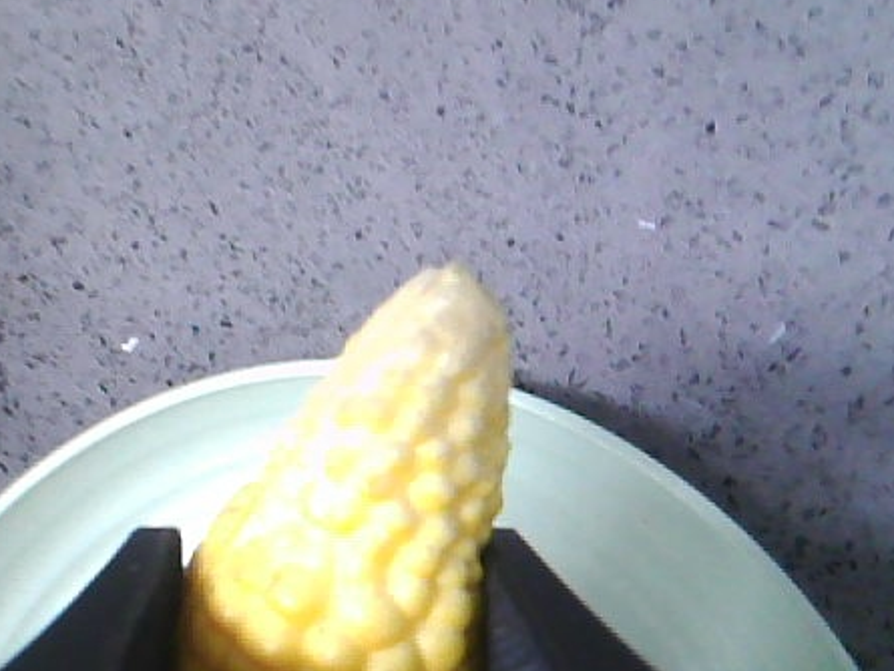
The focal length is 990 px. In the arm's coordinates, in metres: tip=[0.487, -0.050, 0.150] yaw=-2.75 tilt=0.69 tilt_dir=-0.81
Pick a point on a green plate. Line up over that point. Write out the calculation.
Green plate: at (639, 545)
Spot straight below the gripper: (327, 601)
Error right in the picture ~ 0.038 m
Error up in the picture ~ 0.011 m
Picture right, in the arm's axes = (cos(yaw), sin(yaw)) = (cos(-2.75), sin(-2.75)) = (-0.924, -0.382)
Picture up, in the arm's axes = (-sin(yaw), cos(yaw)) = (0.382, -0.924)
Move = error right * picture right + error up * picture up = 0.038 * (-0.924, -0.382) + 0.011 * (0.382, -0.924) = (-0.031, -0.025) m
Goal = tip + move = (0.487, -0.050) + (-0.031, -0.025) = (0.456, -0.075) m
Length of the move = sqrt((-0.031)**2 + (-0.025)**2) = 0.040 m
Lined up to begin with (within 0.02 m)? 0.040 >= 0.02, so no
